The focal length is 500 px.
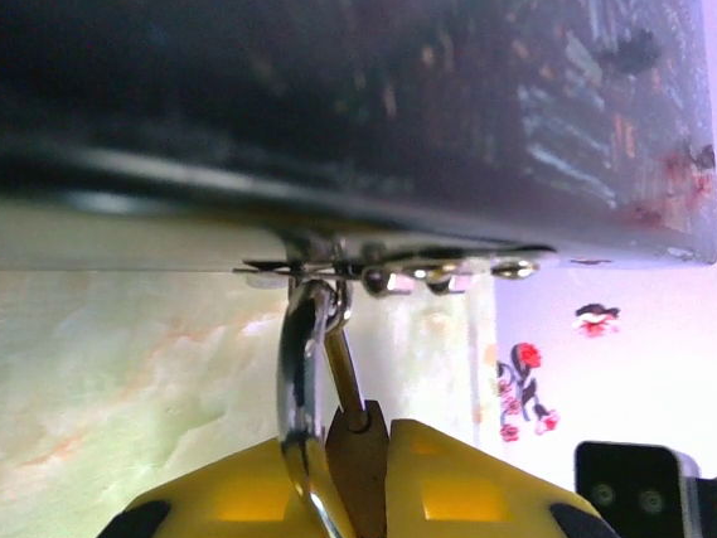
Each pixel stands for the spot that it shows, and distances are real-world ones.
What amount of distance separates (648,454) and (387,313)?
13.8cm

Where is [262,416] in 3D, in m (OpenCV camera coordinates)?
(-0.035, 0.053, 0.179)

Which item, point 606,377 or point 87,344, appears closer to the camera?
point 87,344

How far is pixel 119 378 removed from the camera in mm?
128

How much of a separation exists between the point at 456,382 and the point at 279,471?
1.118ft

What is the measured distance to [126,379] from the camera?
0.130 metres

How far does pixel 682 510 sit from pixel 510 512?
172 mm

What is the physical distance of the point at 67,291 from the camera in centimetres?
11.6

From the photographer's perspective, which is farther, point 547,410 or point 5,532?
point 547,410

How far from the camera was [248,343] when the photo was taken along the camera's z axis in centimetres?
17.5

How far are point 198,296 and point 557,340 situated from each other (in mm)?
501

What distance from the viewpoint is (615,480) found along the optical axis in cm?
20.6

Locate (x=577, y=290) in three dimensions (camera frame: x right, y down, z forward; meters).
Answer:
(0.245, 0.024, 0.557)

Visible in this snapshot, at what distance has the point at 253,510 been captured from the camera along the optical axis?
0.063 meters

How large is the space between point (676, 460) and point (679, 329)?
382 mm

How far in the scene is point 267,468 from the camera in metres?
0.072

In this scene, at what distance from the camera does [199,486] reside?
67 mm

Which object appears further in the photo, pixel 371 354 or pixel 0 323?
pixel 371 354

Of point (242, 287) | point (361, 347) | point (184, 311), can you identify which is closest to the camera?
point (184, 311)

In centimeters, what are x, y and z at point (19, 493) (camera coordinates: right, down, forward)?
(-7.3, 4.8, 10.5)

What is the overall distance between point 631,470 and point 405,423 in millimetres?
165

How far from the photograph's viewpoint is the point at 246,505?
0.064 m

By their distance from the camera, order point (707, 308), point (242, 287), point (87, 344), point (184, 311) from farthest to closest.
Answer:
point (707, 308) > point (242, 287) > point (184, 311) > point (87, 344)
